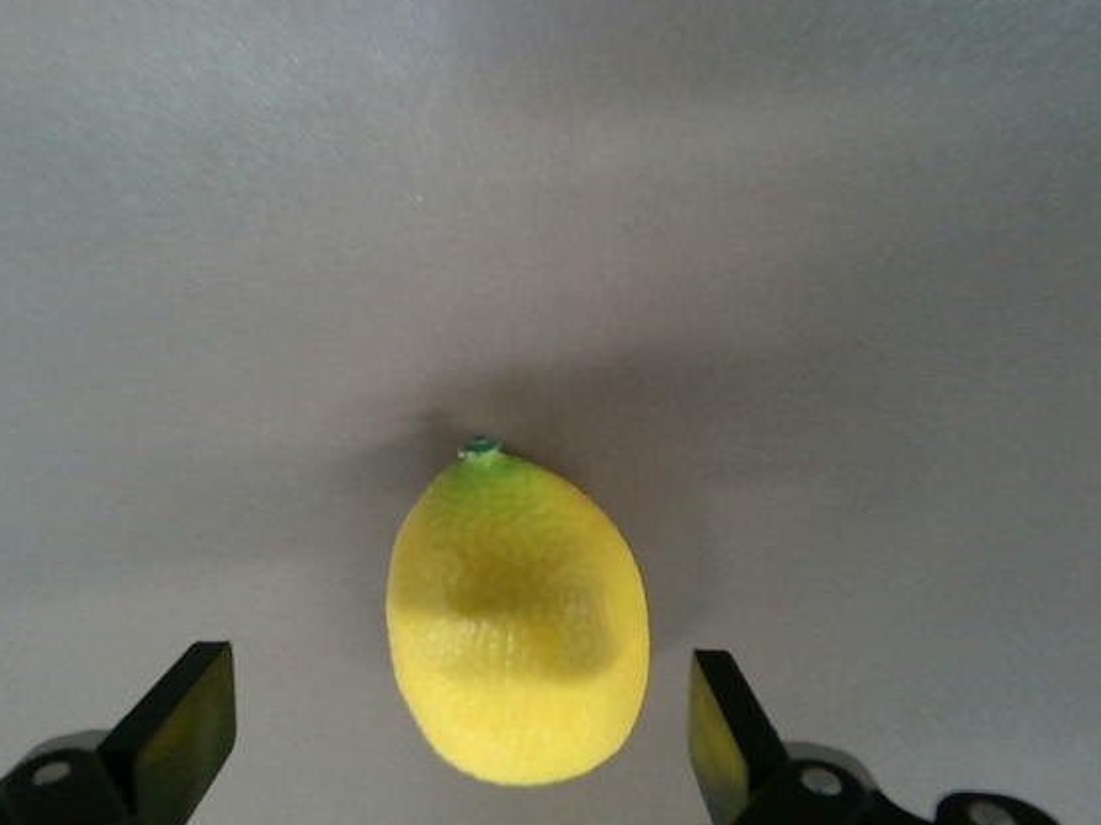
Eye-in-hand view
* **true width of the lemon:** 2.5 inches
